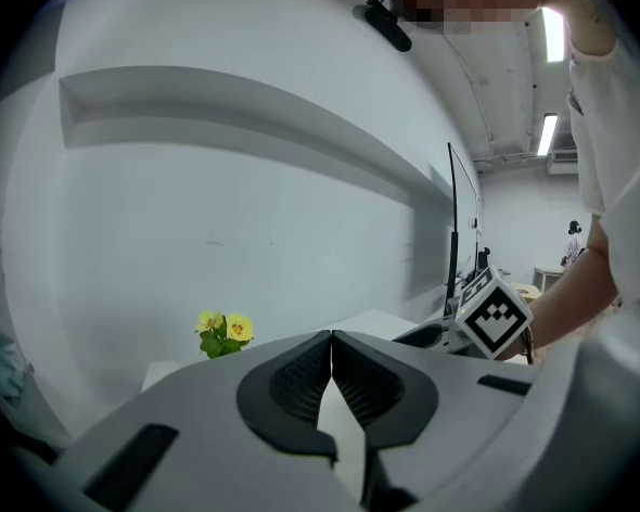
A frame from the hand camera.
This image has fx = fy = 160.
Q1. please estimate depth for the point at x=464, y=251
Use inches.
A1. About 36.8 inches.

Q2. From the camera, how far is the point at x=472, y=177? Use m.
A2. Maybe 2.248 meters.

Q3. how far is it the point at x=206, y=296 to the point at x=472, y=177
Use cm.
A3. It's about 412.7 centimeters.

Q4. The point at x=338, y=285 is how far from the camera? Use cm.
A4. 71.2 centimeters from the camera.

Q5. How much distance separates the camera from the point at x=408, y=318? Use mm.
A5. Somewhere near 1135 millimeters.

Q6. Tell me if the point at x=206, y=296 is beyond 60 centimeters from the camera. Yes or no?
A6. No

